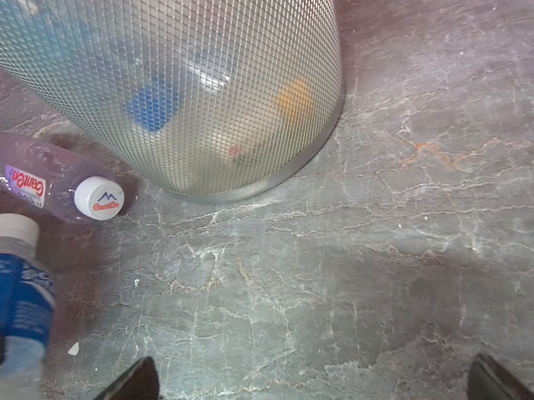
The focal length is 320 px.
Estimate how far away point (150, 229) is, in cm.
27.3
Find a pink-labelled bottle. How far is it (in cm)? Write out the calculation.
Pixel: (48, 175)
Endpoints: (33, 204), (62, 148)
Span in the image = sqrt((62 - 33)^2 + (204 - 148)^2) = 63 px
True span: about 5.5 cm
Depth = focal length * true span / span in the image = 320 * 5.5 / 63 = 27.9 cm
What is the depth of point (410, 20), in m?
0.322
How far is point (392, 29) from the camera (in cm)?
32.1
